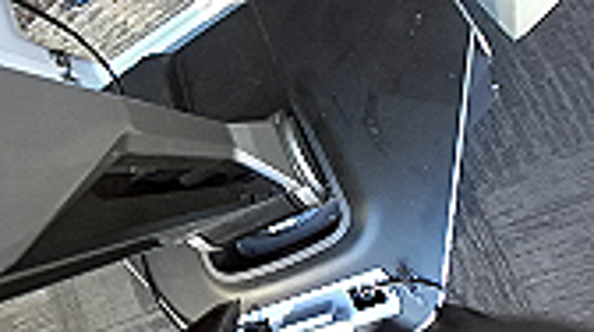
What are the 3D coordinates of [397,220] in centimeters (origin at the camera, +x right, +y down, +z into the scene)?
(13.2, 6.3, 37.4)

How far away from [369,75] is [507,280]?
50.7cm

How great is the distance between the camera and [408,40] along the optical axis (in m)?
0.390

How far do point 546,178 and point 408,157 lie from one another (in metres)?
0.396

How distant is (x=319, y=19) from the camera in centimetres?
43.6

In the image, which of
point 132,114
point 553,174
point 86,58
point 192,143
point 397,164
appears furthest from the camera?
point 86,58

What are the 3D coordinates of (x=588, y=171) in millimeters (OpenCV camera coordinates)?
(547, 4, 558)

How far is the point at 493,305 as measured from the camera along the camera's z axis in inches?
23.81

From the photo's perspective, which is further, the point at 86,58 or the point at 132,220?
the point at 86,58

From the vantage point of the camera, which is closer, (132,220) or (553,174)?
(132,220)

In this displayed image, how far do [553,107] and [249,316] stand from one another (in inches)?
25.75

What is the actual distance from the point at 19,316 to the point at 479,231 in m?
1.406

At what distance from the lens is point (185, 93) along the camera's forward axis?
1.788 ft

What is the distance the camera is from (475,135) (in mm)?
614

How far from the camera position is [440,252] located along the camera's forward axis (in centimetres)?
35.5

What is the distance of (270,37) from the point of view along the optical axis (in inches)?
18.18

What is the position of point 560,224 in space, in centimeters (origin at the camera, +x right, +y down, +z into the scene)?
(50.7, 10.3, 57.1)

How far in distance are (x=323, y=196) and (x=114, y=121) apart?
0.847 ft

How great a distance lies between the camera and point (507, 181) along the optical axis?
597 mm

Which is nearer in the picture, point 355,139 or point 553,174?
point 355,139

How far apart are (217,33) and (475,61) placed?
41.3cm

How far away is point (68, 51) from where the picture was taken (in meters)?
0.706

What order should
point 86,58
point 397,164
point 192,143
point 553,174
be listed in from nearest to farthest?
1. point 192,143
2. point 397,164
3. point 553,174
4. point 86,58
